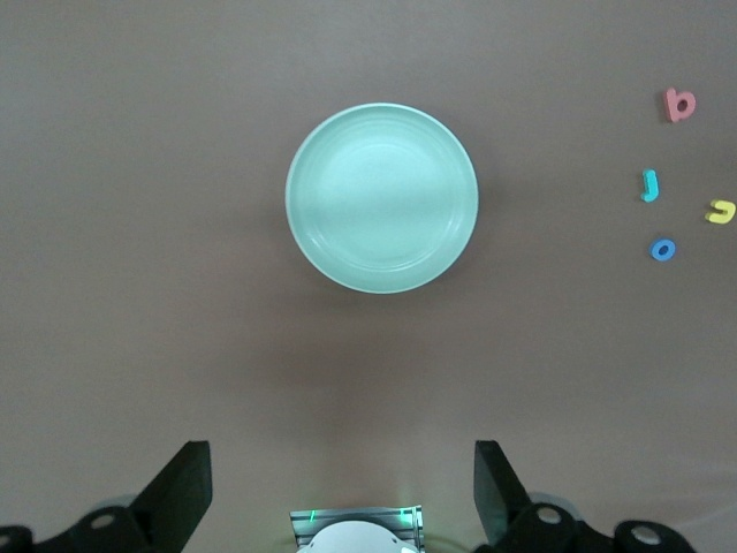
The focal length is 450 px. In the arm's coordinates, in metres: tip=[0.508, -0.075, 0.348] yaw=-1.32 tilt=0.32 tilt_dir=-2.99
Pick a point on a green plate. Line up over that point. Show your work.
Green plate: at (382, 189)
Where the gripper would land: (371, 213)
Gap right in the picture ≈ 0.012 m
Gap up in the picture ≈ 0.026 m
Picture right, in the arm's axes = (cos(yaw), sin(yaw)) = (cos(-1.32), sin(-1.32)) = (0.248, -0.969)
Picture up, in the arm's axes = (-sin(yaw), cos(yaw)) = (0.969, 0.248)
Move = gap right × picture right + gap up × picture up = 0.012 × (0.248, -0.969) + 0.026 × (0.969, 0.248) = (0.028, -0.005) m
Target = tip + move = (0.508, -0.075) + (0.028, -0.005) = (0.536, -0.080) m
Length of the move = √(0.028² + (-0.005)²) = 0.028 m
Lined up before moving (within 0.02 m)? 0.028 ≥ 0.02, so no
